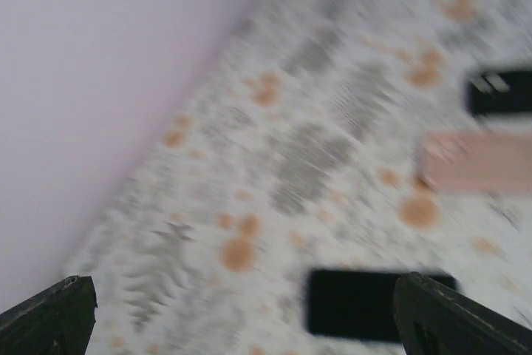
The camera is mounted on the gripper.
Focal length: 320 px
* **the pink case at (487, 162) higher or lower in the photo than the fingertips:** higher
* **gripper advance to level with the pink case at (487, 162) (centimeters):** 26.4
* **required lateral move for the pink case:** right
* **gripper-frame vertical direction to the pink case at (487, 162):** down
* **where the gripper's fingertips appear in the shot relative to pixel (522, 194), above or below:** below
